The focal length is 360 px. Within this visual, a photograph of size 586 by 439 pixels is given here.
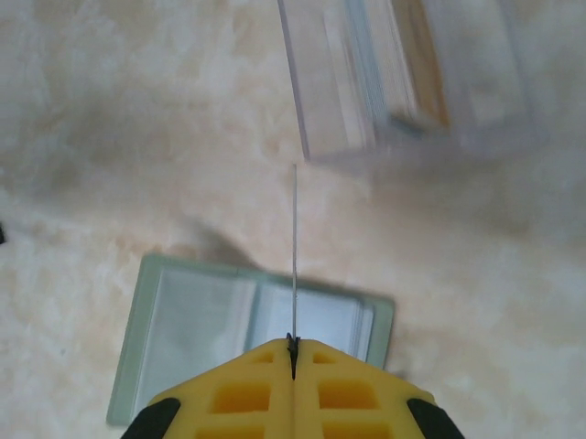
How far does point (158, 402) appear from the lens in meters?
0.062

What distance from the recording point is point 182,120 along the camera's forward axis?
273mm

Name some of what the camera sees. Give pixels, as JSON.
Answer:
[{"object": "clear box", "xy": [403, 73]}, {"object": "stacked cards", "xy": [426, 69]}]

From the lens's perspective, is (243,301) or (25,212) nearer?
(243,301)

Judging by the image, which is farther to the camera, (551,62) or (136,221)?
(136,221)

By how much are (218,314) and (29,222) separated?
0.216 meters

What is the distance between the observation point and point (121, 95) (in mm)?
298

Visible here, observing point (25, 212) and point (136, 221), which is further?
point (25, 212)

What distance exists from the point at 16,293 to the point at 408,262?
1.090 ft

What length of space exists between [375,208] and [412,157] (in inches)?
1.46

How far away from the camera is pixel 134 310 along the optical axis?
22.1cm

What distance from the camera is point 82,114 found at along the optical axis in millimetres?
311

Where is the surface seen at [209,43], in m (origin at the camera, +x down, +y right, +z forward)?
(-0.138, -0.064, 0.273)

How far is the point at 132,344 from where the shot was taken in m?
0.217

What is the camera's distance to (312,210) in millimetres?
230

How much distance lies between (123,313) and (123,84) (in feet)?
0.614

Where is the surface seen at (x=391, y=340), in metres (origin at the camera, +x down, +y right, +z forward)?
(0.067, 0.056, 0.206)

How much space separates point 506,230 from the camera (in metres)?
0.192
